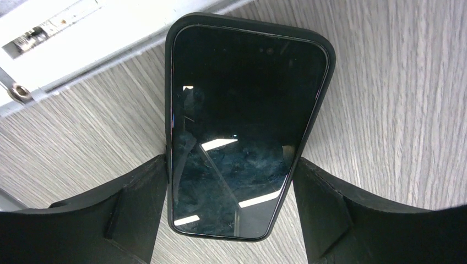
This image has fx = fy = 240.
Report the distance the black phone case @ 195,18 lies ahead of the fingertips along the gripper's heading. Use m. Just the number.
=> 0.017
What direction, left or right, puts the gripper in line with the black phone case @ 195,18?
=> left
